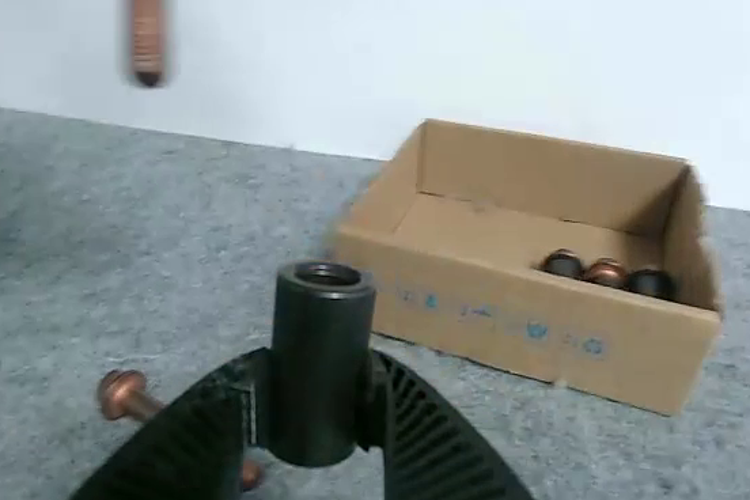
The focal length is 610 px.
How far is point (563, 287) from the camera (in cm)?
23.8
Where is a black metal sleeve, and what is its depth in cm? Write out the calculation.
Location: (321, 330)
Edges: (299, 464), (332, 262)
Size in pixels = sqrt((332 - 299)**2 + (464 - 262)**2) = 205 px
Physical size ~ 3.9 cm
Depth = focal length * physical size / size in pixels = 610 * 3.9 / 205 = 11.6 cm
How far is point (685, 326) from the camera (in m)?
0.227
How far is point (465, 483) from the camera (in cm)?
9.0
